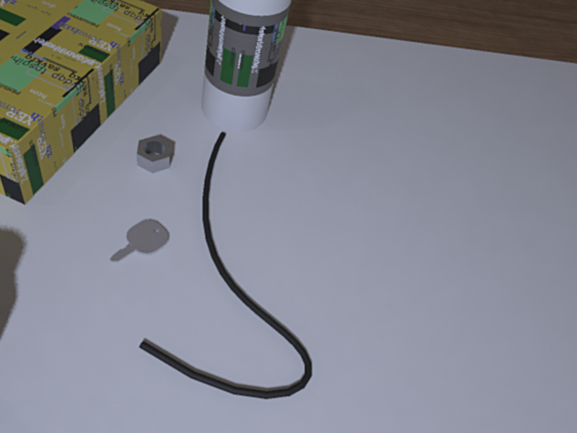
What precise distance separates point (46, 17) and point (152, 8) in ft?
0.287

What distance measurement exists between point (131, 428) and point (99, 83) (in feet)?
0.859

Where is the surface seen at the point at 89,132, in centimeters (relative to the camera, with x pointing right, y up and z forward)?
(-16.2, 6.8, 45.9)

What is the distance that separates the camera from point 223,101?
0.475 m

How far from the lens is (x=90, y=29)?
17.96 inches

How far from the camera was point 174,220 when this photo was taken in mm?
429

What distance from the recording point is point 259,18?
0.414 meters

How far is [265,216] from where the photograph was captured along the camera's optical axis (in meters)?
0.448

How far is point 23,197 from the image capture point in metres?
0.404

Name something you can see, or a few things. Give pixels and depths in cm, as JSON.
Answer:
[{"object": "key", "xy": [143, 240], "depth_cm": 40.9}, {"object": "nut", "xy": [153, 147], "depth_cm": 46.1}]

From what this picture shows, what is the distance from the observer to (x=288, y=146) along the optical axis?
501mm

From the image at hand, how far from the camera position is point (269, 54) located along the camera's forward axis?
44.5 cm

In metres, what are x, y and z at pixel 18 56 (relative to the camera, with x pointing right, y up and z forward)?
(-0.202, 0.120, 0.422)
